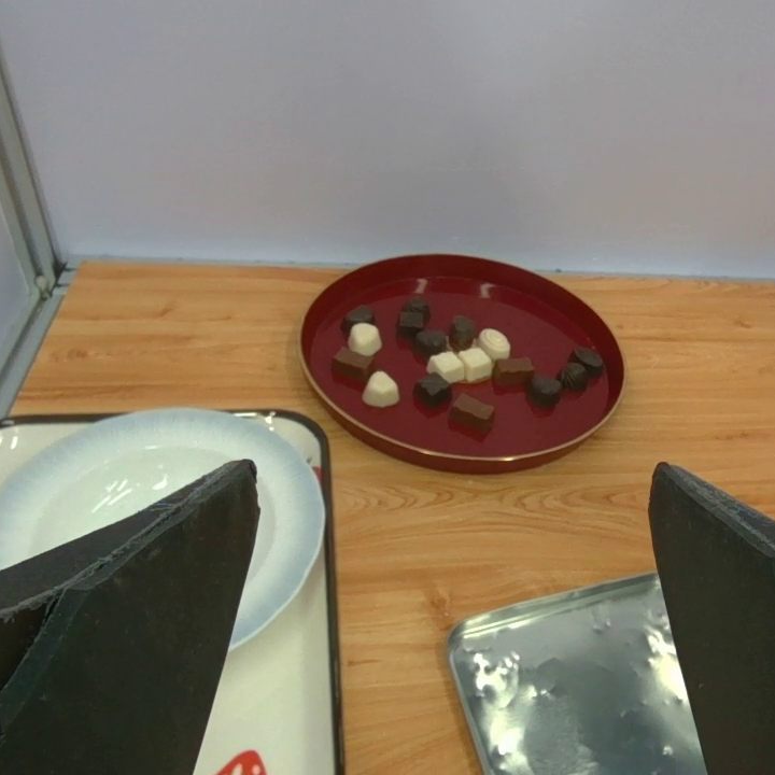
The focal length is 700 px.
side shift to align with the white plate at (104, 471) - left by 24.3 centimetres
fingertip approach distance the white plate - 18.3 centimetres
